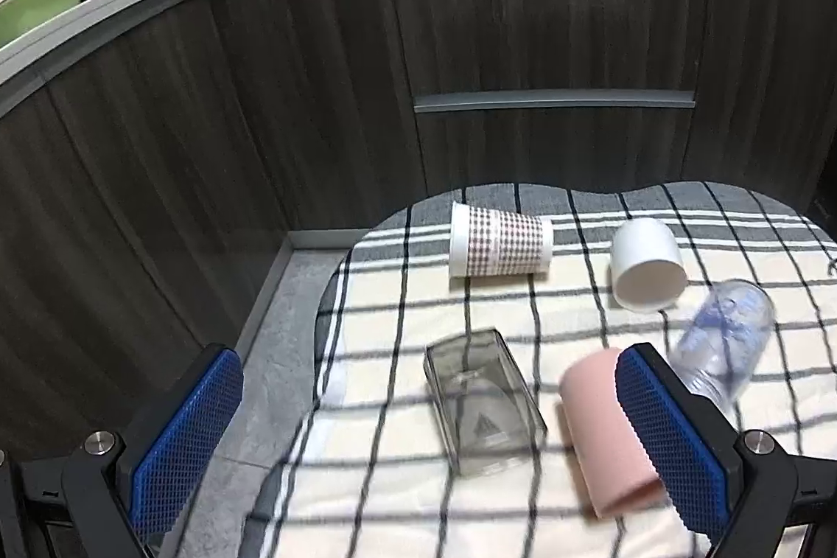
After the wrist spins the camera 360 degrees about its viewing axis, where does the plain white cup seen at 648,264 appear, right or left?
right

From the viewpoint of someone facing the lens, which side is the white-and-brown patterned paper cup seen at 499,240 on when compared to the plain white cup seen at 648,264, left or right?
right

